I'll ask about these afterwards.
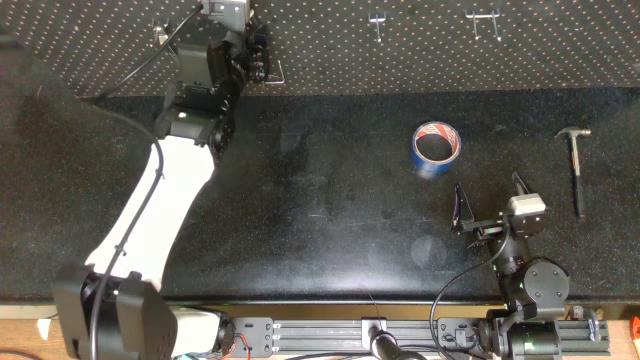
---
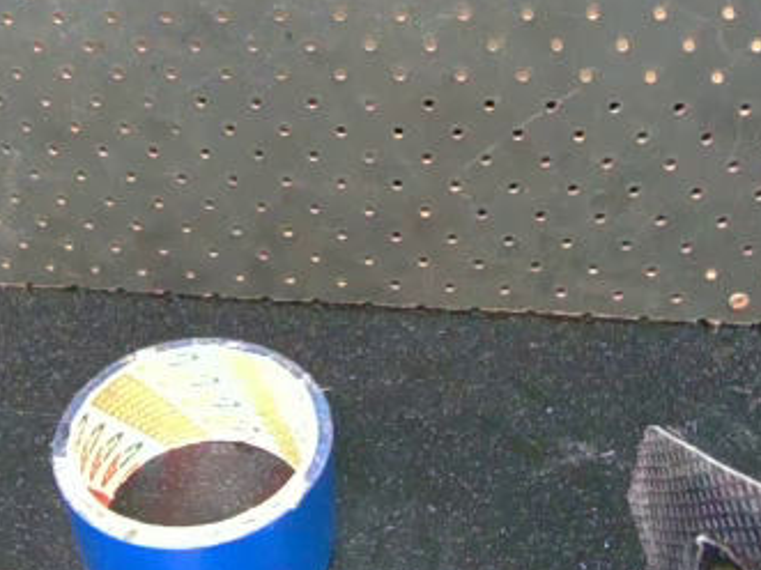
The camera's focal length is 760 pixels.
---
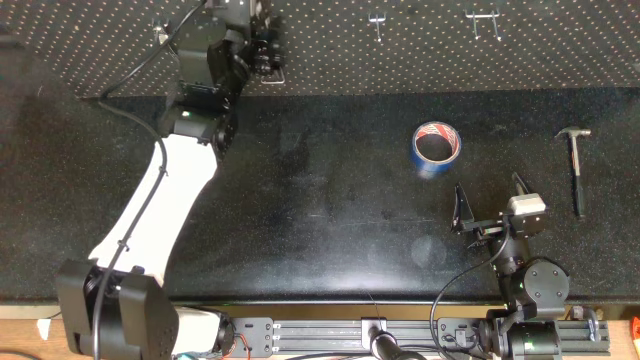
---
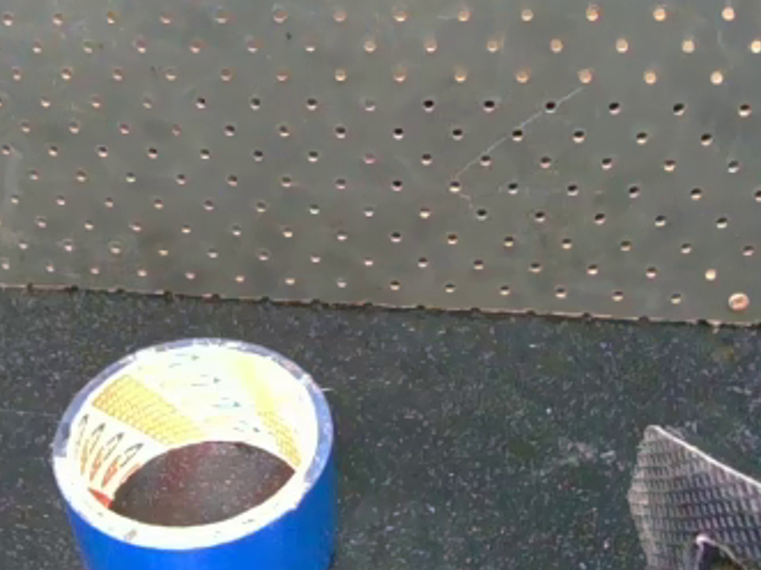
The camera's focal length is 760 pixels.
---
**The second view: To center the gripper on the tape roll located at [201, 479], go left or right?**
To grasp the tape roll located at [201, 479], the jaws have to slide left.

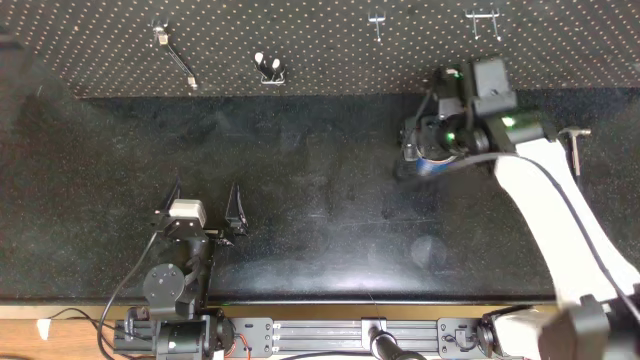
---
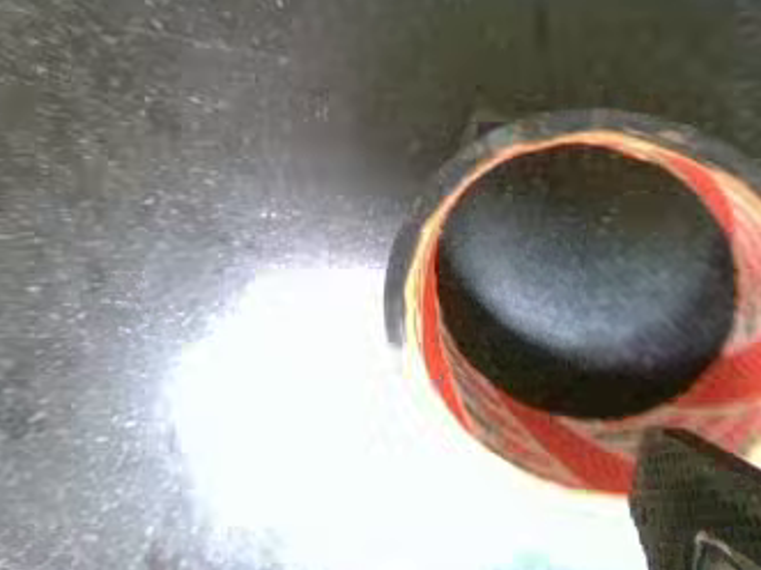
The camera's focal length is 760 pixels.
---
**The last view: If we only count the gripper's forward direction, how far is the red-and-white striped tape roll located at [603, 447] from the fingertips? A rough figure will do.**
The forward distance from the fingertips along the approach axis to the red-and-white striped tape roll located at [603, 447] is 60 mm.

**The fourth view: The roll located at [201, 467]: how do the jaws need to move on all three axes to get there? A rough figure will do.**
Using the gripper's own axes, the move from the fingertips to the roll located at [201, 467] is 37 mm left, 154 mm down and 138 mm forward.

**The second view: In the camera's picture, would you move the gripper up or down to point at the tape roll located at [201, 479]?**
The gripper, to aim squarely at the tape roll located at [201, 479], must move in the image down.

